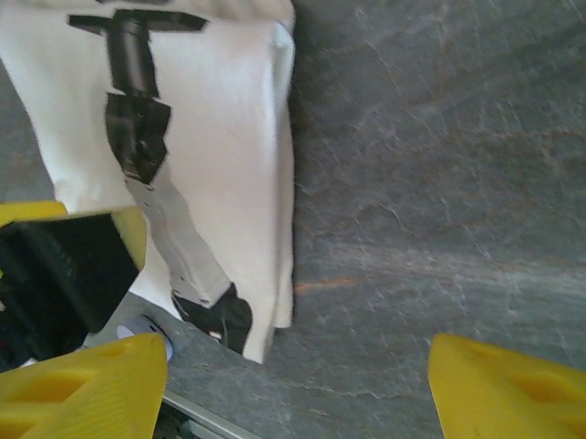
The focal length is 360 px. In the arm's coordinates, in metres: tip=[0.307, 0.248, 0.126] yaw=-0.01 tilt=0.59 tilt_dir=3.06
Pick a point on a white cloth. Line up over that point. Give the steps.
White cloth: at (222, 75)
Where the gripper would land: (419, 216)
Offset right in the image ≈ -0.092 m
Offset up in the image ≈ 0.063 m
Image right, in the arm's axes = (cos(yaw), sin(yaw)) = (cos(-0.01), sin(-0.01)) = (1.000, -0.010)
Image up, in the arm's axes = (-sin(yaw), cos(yaw)) = (0.010, 1.000)
Move = offset right * image right + offset up * image up = -0.092 * (1.000, -0.010) + 0.063 * (0.010, 1.000) = (-0.091, 0.064) m
Target = tip + move = (0.307, 0.248) + (-0.091, 0.064) = (0.216, 0.312) m
Distance to move = sqrt((-0.091)^2 + 0.064^2) = 0.111 m
Lined up before moving (within 0.02 m)? 0.111 >= 0.02, so no
